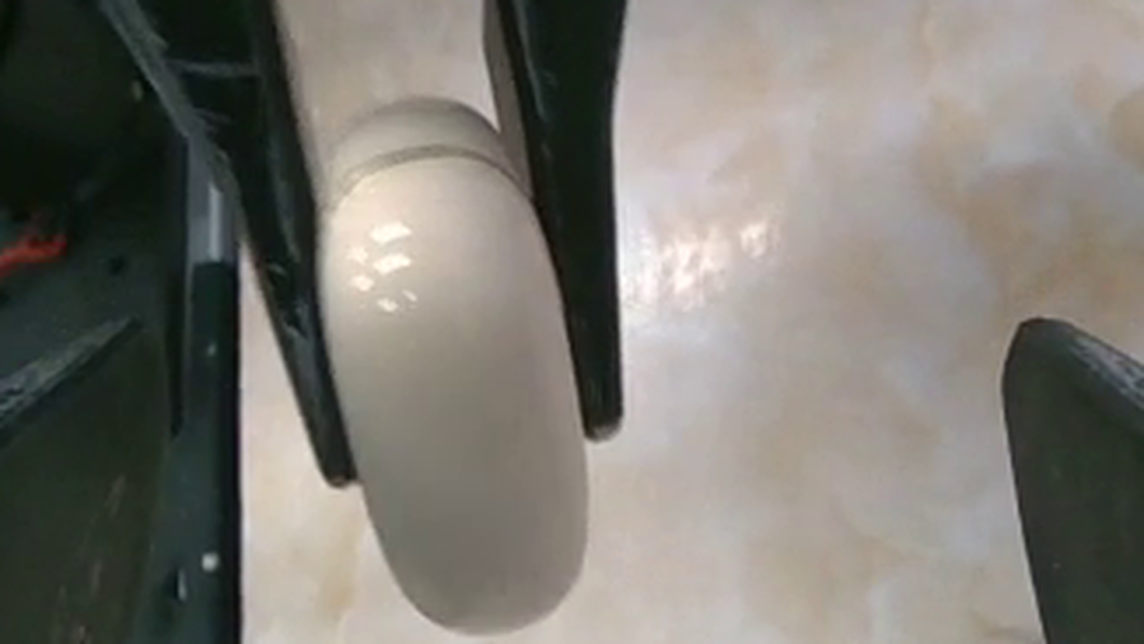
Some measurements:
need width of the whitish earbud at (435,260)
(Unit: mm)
23 millimetres
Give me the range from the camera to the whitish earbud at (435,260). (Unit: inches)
5.6 inches
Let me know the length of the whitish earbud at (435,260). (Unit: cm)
5.8 centimetres
